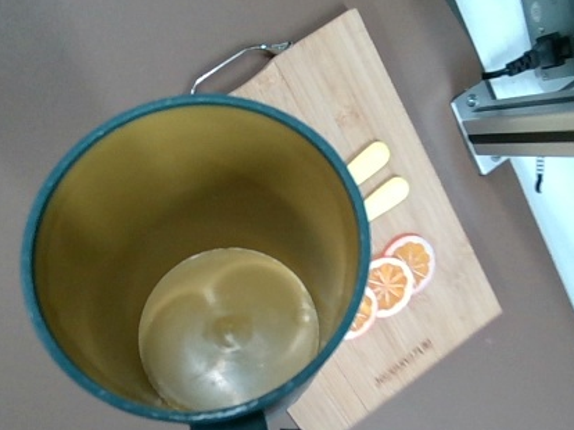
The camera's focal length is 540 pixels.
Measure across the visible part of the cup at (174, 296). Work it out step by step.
True size ≈ 6.5 cm
Edges: (23, 241), (331, 354)
Apparent size = √((331 - 23)² + (354 - 241)²) = 328 px
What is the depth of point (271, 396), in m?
0.10
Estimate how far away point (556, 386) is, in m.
0.63
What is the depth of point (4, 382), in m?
0.44
